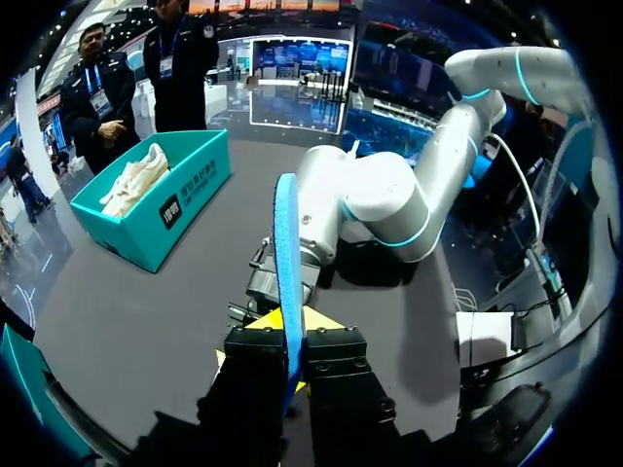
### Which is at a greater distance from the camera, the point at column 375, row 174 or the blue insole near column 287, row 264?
The point at column 375, row 174 is further.

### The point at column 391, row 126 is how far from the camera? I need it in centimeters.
Close to 177.1 centimeters.

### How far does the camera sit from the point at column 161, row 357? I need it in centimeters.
22.3 centimeters.

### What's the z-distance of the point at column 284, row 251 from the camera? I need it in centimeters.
Close to 8.6 centimeters.

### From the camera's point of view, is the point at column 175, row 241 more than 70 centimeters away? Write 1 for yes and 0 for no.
0

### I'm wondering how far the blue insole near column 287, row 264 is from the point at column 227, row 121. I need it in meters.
About 4.340 meters, straight-line.

